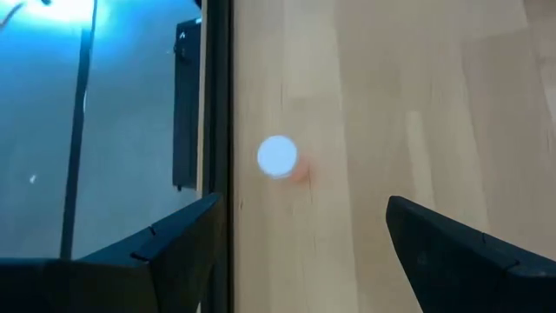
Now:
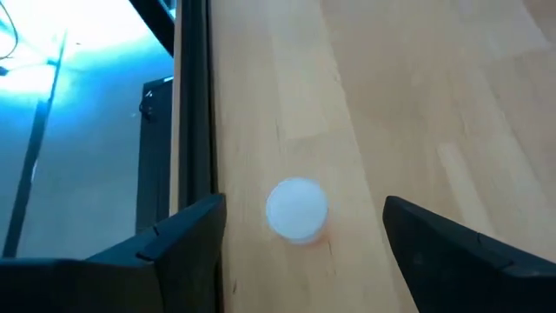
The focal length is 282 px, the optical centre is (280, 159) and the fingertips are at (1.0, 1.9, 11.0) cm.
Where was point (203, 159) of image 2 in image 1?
[223, 111]
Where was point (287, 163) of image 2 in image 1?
[286, 118]
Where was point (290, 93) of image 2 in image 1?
[294, 57]
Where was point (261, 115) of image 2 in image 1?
[269, 74]
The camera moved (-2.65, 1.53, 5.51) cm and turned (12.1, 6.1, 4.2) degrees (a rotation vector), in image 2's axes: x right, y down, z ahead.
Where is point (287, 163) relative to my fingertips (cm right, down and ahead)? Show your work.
Match in image 1: (286, 118)
Lens distortion: small
Without the rotation = (286, 118) rotated by (-12.1, -6.1, -4.2) degrees = (255, 179)
Disparity in x = 255 - 287 = -32 px
Pixels from centre = 255 - 280 = -25 px
Depth = (focal length * move right - pixels from centre * move ahead) / disparity = (282 * (-2.65) - (-25) * 5.51) / (-32) = (-747.3 - (-137.75)) / (-32) = -609.55 / (-32) = 19.0 cm
Right of the camera = (x - centre x) * depth / focal length = (287 - 280) * 19.0 / 282 = 0.5 cm
Down from the camera = (y - centre y) * depth / focal length = (163 - 159) * 19.0 / 282 = 0.3 cm
From the fingertips = (right, down, depth) - fingertips = (0.5, 0.3, 19.0) - (1.0, 1.9, 11.0) = (-0.5, -1.6, 8.0) cm
Would closing now pinch that exact spot? no
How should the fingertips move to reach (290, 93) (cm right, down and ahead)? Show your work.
Match in image 1: (294, 57)
Lens distortion: small
Without the rotation = (294, 57) rotated by (-12.1, -6.1, -4.2) degrees = (259, 121)
Disparity in x = 259 - 290 = -31 px
Pixels from centre = 259 - 280 = -21 px
Depth = (focal length * move right - pixels from centre * move ahead) / disparity = (282 * (-2.65) - (-21) * 5.51) / (-31) = (-747.3 - (-115.71)) / (-31) = -631.59 / (-31) = 20.4 cm
Right of the camera = (x - centre x) * depth / focal length = (290 - 280) * 20.4 / 282 = 0.7 cm
Down from the camera = (y - centre y) * depth / focal length = (93 - 159) * 20.4 / 282 = -4.8 cm
From the fingertips = (right, down, depth) - fingertips = (0.7, -4.8, 20.4) - (1.0, 1.9, 11.0) = (-0.3, -6.7, 9.4) cm
Would closing now pinch that exact spot? no
